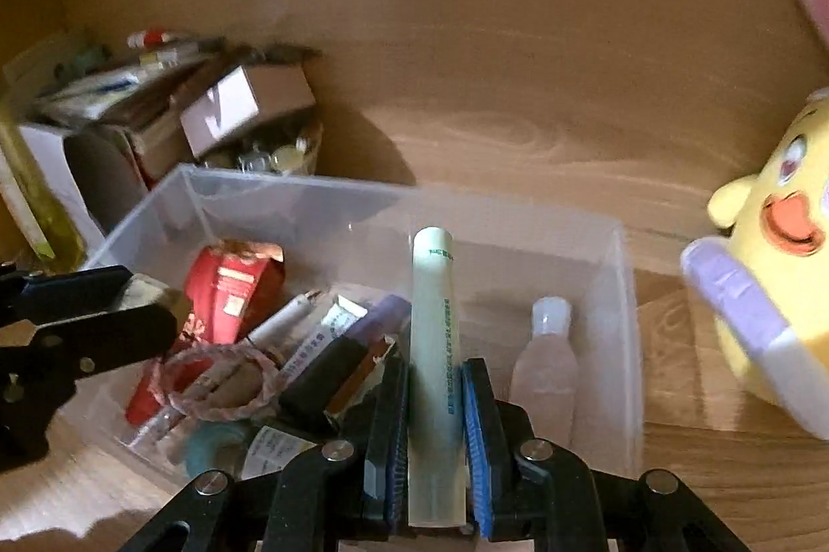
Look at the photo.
Input: Which statement about distance from the camera is false: the pale green cylindrical tube is nearer or the small white bottle near (x=546, y=368) is nearer? Format: JSON
Output: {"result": "the small white bottle is nearer"}
Input: If both were the same real size, which would look smaller in the photo: the small white bottle near (x=546, y=368) or the pale green cylindrical tube? Format: JSON
Output: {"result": "the small white bottle"}
